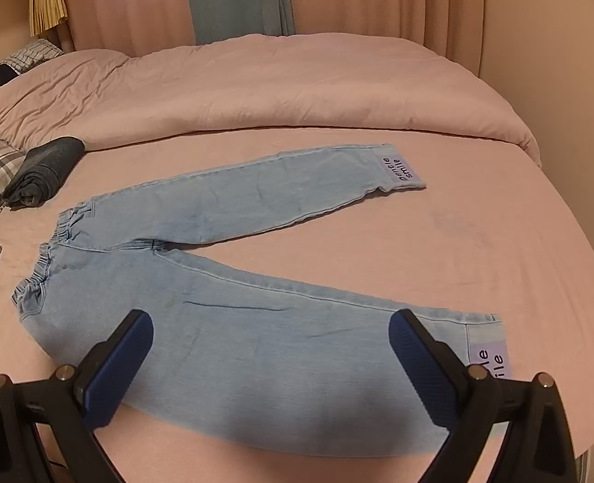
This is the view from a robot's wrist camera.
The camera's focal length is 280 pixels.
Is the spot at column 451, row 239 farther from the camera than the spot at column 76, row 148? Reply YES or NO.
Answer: NO
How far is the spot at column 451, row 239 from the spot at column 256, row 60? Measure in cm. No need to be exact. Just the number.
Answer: 78
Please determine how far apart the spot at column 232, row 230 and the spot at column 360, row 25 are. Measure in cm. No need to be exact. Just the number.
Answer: 117
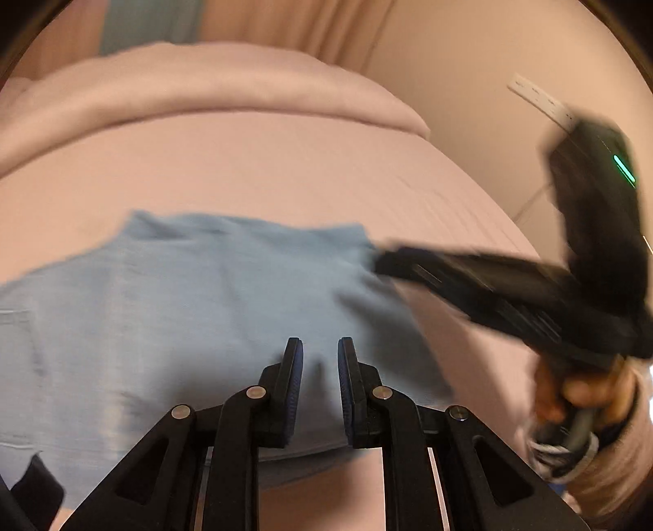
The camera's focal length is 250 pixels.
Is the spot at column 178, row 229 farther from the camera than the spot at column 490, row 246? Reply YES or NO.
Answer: NO
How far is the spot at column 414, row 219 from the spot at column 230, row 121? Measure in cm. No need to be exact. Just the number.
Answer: 34
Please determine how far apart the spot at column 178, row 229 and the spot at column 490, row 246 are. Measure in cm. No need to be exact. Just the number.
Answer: 44
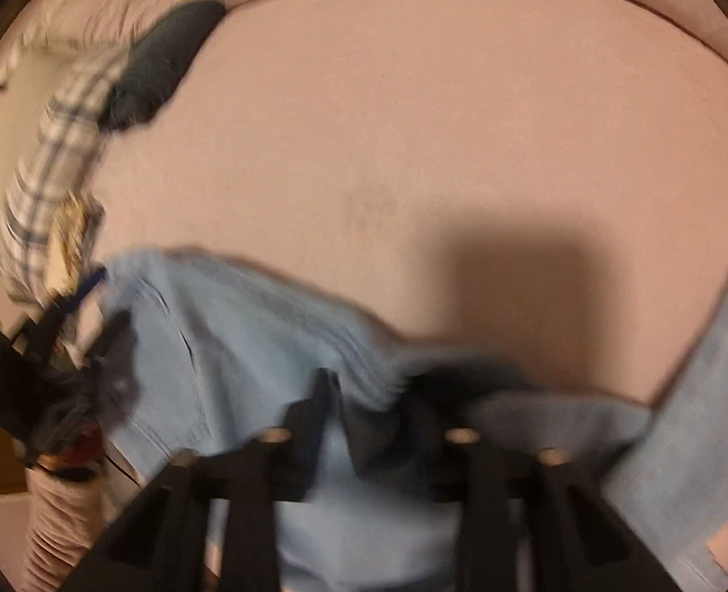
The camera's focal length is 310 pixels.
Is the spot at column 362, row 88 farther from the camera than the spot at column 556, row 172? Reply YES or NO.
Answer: YES
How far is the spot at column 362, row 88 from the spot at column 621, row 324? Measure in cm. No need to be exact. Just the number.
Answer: 24
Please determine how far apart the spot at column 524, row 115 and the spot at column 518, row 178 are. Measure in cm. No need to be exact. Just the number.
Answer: 5
